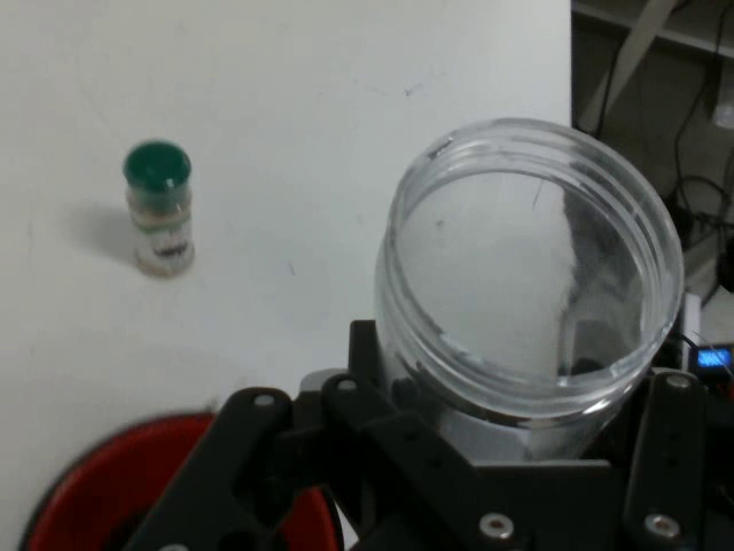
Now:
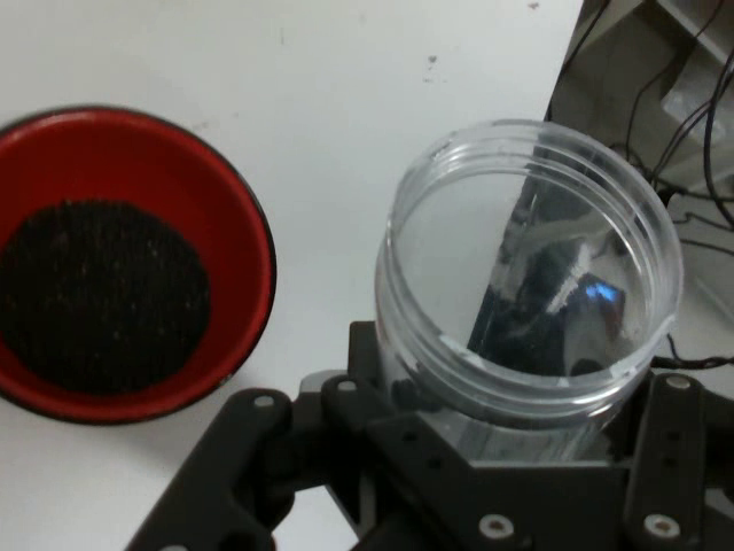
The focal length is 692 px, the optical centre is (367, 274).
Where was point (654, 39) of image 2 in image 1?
[679, 65]
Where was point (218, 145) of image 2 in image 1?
hidden
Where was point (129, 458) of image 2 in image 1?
out of view
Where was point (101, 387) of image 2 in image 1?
out of view
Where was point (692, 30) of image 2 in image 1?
[709, 47]
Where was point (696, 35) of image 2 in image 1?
[715, 50]
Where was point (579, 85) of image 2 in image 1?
[620, 138]
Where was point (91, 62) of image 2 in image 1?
[128, 369]
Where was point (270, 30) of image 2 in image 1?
[278, 268]
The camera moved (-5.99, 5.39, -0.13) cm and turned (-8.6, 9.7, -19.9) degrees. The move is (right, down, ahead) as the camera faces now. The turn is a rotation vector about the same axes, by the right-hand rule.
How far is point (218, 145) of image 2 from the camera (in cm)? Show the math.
Match in image 1: hidden, so can't triangulate
Depth ≈ 43.0 cm
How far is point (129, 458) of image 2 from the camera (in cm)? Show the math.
Match in image 1: out of view, so can't triangulate
Depth ≈ 36.3 cm
